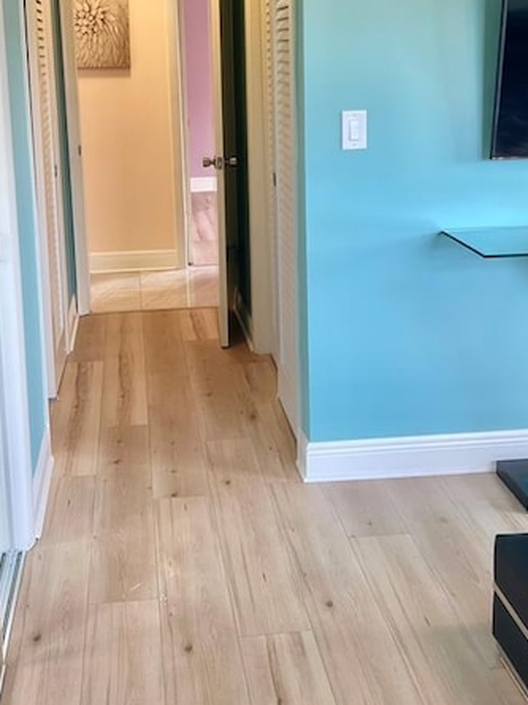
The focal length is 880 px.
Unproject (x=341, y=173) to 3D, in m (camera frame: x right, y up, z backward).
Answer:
(0.26, 0.59, -2.86)

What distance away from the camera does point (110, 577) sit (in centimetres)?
269

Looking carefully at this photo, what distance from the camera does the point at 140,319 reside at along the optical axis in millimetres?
5044

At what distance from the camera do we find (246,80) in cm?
413

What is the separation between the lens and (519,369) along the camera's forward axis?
10.4 ft

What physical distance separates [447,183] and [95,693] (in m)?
1.84

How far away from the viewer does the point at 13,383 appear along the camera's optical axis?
8.62 feet

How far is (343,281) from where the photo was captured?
2.99 m

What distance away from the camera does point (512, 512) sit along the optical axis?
2.99 metres

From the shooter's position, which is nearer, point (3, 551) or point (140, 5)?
point (3, 551)

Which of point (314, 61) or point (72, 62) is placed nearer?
point (314, 61)

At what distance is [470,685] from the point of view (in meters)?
2.24

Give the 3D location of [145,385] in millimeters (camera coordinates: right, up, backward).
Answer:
(-549, -141, -4089)

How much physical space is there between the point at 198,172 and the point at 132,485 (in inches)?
218

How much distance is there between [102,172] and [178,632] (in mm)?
4038

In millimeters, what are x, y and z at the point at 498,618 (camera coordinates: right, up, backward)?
(570, -635, -2264)

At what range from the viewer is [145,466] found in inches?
132

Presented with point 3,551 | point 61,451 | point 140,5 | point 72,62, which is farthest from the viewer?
point 140,5

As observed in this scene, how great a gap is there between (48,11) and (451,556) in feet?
10.3

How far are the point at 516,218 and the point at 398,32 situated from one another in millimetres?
743

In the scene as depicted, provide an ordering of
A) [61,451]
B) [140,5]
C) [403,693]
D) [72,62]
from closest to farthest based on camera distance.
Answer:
[403,693], [61,451], [72,62], [140,5]

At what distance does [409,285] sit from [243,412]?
1.08 metres

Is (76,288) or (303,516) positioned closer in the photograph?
(303,516)
